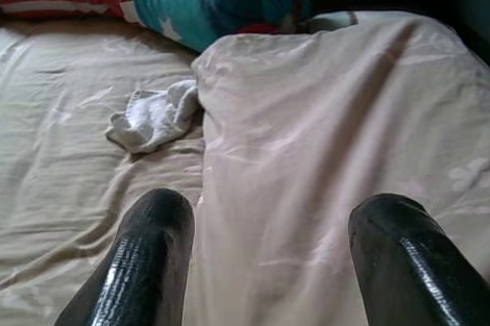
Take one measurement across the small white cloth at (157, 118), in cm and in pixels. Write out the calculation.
Real span ≈ 14.7 cm
Edge pixels: (107, 129), (196, 110)
Apparent span = √((196 - 107)² + (129 - 110)²) = 91 px
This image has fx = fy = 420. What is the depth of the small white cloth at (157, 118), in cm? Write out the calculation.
Distance from the camera = focal length × real span / apparent span = 420 × 14.7 / 91 = 67.8 cm
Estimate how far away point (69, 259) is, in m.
0.511
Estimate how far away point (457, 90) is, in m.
0.481
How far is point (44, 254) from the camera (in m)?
0.518
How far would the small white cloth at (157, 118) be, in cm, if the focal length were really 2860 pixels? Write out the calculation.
Distance from the camera = focal length × real span / apparent span = 2860 × 14.7 / 91 = 462.0 cm
